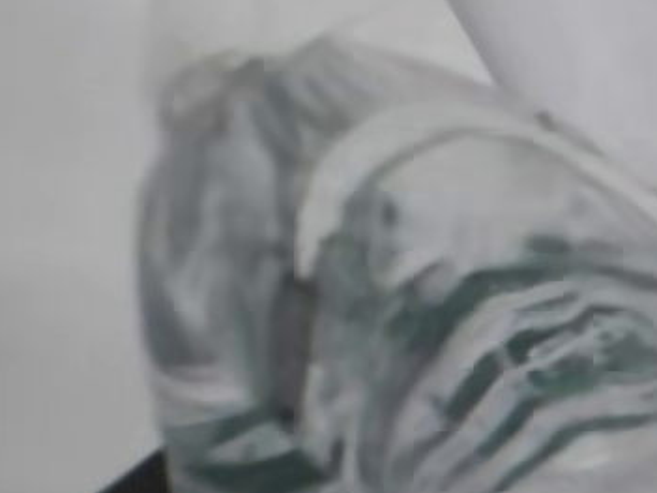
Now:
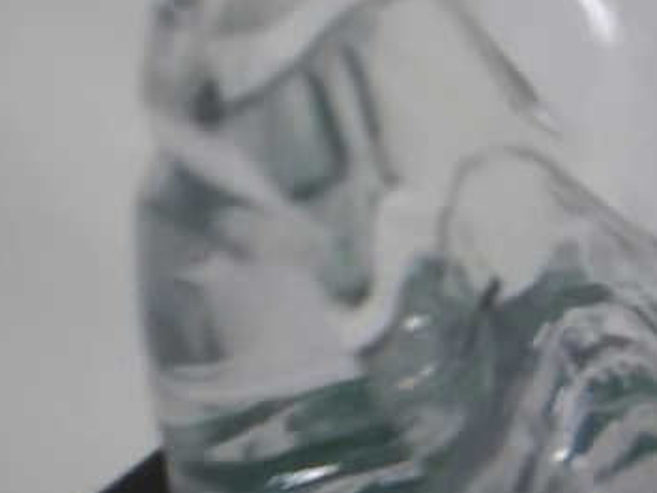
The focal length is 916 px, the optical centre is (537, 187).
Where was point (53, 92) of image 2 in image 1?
[127, 253]
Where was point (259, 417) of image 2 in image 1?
on the gripper
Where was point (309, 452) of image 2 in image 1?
on the gripper
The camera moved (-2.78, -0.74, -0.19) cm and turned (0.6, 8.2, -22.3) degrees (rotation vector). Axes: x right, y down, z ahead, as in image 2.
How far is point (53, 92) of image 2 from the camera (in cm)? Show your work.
In image 1: (127, 253)
Lens distortion: small
Without the rotation = (127, 253) rotated by (-0.6, -8.2, 22.3) degrees = (-35, 68)
Disparity in x = -35 − 53 = -88 px
Pixels from centre = -35 − 537 = -572 px
Depth = (focal length × move right − pixels from centre × move ahead) / disparity = (916 × (-2.78) − (-572) × (-0.19)) / (-88) = (-2546.48 − 108.68) / (-88) = -2655.16 / (-88) = 30.2 cm
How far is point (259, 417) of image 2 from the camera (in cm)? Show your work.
In image 1: it moves with the camera, so can't triangulate
Depth by eye ≈ 9.3 cm
